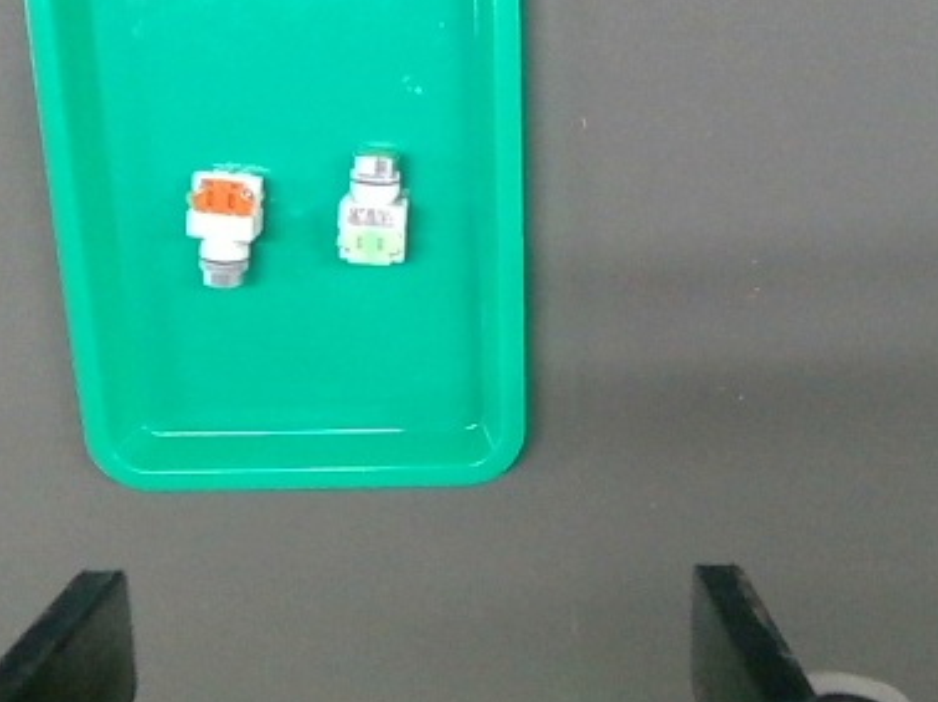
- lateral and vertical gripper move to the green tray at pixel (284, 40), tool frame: left: 9.9 cm, up: 15.7 cm
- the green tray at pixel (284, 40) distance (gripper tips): 43.3 cm
